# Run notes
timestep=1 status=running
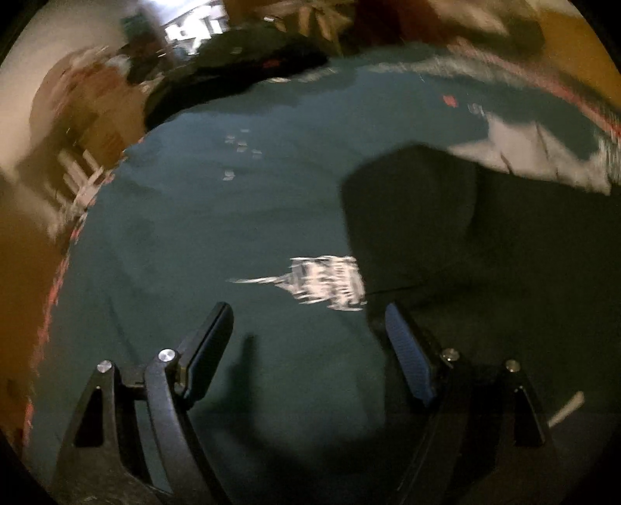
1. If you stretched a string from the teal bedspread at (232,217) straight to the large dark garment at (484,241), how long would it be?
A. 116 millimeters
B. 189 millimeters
B. 189 millimeters
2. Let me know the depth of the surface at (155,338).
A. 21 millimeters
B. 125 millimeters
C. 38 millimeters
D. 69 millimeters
B. 125 millimeters
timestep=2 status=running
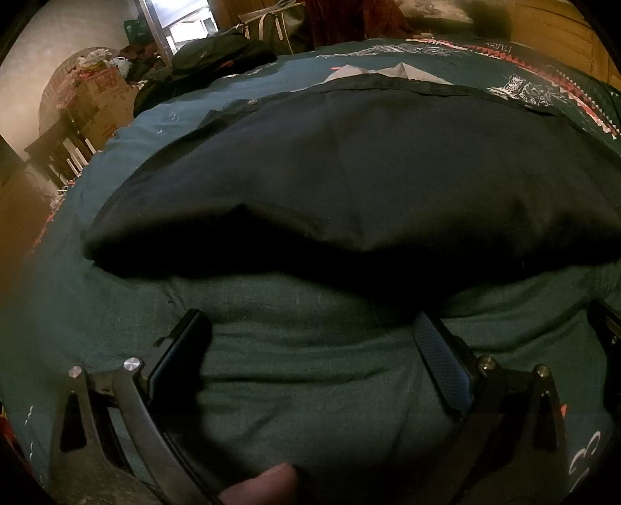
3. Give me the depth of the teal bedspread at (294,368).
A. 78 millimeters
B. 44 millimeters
A. 78 millimeters
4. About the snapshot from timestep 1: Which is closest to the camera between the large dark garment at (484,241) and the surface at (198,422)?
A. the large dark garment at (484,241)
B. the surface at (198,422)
B. the surface at (198,422)
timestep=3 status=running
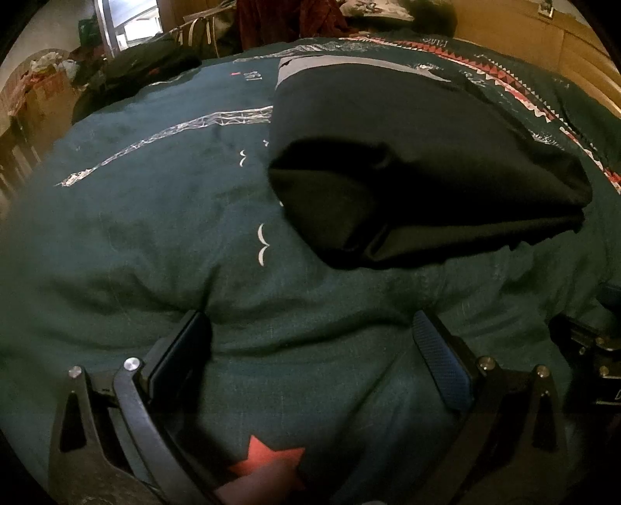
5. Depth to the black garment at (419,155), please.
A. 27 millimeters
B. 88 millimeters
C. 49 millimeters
B. 88 millimeters
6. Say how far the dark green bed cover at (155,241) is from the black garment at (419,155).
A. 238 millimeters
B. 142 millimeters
B. 142 millimeters
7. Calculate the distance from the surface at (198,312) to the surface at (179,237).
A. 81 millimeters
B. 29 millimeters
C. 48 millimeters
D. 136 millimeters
C. 48 millimeters
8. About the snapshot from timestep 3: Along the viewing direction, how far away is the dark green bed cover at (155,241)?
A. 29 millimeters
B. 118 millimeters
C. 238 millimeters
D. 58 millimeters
B. 118 millimeters
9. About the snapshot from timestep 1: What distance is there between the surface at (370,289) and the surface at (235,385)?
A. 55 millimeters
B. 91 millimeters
B. 91 millimeters
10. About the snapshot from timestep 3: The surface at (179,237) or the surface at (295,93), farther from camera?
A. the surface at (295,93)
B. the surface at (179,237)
A. the surface at (295,93)
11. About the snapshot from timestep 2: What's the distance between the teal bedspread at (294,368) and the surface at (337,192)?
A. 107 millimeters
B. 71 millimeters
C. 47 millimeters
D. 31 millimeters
B. 71 millimeters
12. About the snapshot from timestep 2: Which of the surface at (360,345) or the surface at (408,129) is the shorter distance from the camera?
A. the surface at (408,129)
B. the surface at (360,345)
B. the surface at (360,345)
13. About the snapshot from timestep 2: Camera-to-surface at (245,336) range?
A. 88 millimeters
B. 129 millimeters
A. 88 millimeters
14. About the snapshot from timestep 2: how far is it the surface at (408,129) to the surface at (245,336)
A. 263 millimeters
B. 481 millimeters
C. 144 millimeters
C. 144 millimeters
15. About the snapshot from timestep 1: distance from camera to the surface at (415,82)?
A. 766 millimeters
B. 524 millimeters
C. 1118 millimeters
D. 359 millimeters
D. 359 millimeters
